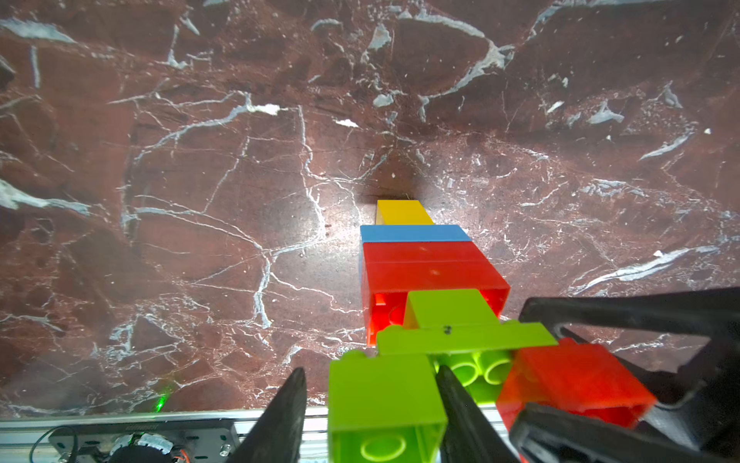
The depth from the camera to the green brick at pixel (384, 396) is 8 centimetres.
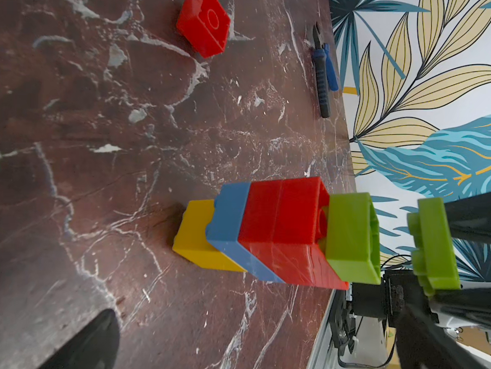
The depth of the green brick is 11 centimetres.
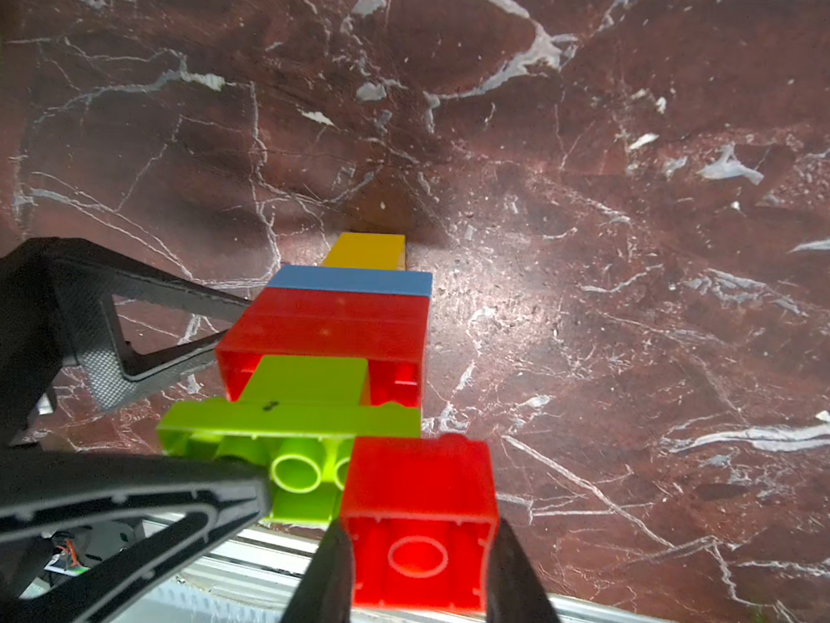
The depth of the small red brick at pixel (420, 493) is 9 centimetres.
